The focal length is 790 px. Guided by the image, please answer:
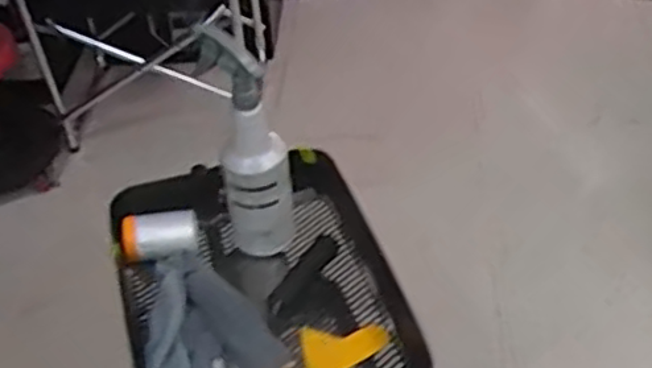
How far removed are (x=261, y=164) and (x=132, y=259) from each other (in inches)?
9.12

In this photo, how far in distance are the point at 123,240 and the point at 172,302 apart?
14.1cm

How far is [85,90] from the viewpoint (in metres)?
2.839

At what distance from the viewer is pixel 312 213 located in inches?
46.44

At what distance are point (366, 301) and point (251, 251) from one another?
175 millimetres

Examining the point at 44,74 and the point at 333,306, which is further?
the point at 44,74

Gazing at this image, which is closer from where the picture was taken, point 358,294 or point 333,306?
point 358,294

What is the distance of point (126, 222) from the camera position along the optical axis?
3.408 feet

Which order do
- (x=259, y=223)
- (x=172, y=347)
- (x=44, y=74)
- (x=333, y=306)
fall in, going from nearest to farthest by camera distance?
(x=172, y=347) → (x=259, y=223) → (x=333, y=306) → (x=44, y=74)

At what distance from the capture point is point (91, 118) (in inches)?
105.85

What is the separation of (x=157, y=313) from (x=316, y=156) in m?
0.324

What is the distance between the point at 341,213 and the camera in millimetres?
1155

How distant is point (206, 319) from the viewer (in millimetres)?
930

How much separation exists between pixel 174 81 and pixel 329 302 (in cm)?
143.3

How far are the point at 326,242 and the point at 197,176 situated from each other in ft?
0.645

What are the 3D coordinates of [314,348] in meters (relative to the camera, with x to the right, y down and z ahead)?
(-0.013, 0.195, 0.927)

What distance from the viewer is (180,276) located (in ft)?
3.199

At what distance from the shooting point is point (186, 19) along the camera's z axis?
2.438m

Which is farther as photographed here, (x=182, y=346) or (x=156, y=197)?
(x=156, y=197)

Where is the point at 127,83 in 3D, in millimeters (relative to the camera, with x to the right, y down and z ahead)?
(-598, -301, 2386)

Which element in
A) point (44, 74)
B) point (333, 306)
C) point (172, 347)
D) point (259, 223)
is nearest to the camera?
point (172, 347)

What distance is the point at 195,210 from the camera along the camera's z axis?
109.6 centimetres

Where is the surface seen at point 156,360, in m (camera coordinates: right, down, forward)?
(-0.196, 0.204, 0.906)
